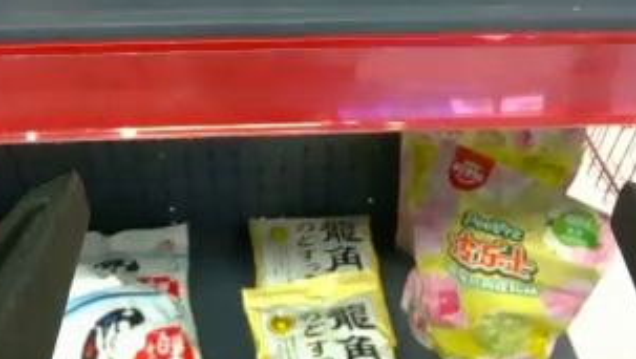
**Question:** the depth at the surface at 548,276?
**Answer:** 53.4cm

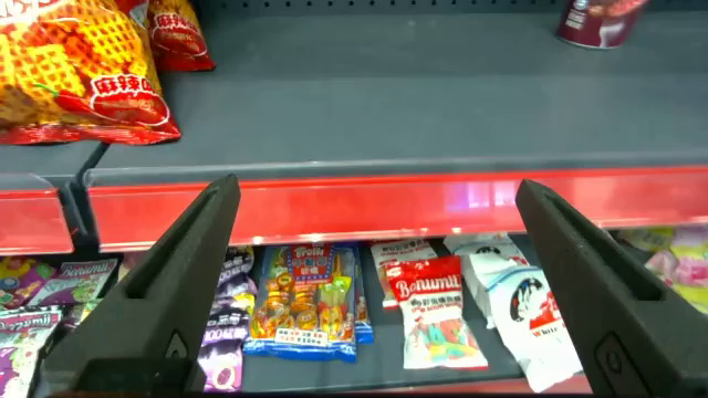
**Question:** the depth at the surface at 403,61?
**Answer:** 33.0cm

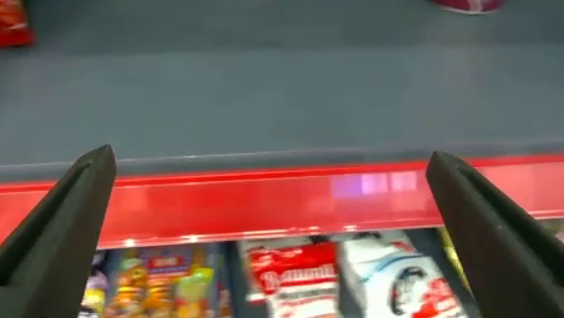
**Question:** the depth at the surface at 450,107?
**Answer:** 26.8cm

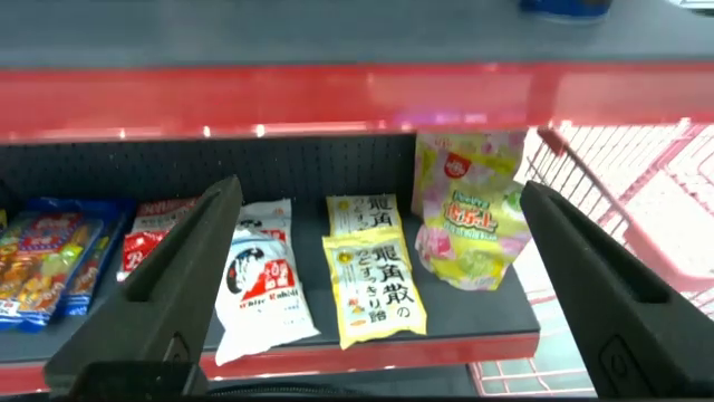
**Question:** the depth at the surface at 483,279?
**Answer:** 54.3cm

